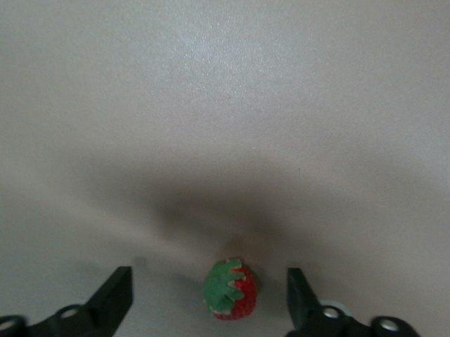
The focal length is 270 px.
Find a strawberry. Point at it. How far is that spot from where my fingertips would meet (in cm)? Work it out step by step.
Where the fingertips would meet: at (210, 274), depth ≈ 16.4 cm
Strawberry: at (230, 291), depth ≈ 13.7 cm
Ahead = object depth - fingertip depth = 13.7 - 16.4 = -2.7 cm
Right of the fingertips ≈ 1.2 cm
Down from the fingertips ≈ -0.2 cm
Straight-line distance = sqrt(ahead^2 + right^2 + down^2) = sqrt((-2.7)^2 + 1.2^2 + (-0.2)^2) = 3.0 cm
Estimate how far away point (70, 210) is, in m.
0.158
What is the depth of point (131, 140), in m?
0.152
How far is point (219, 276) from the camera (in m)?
0.142
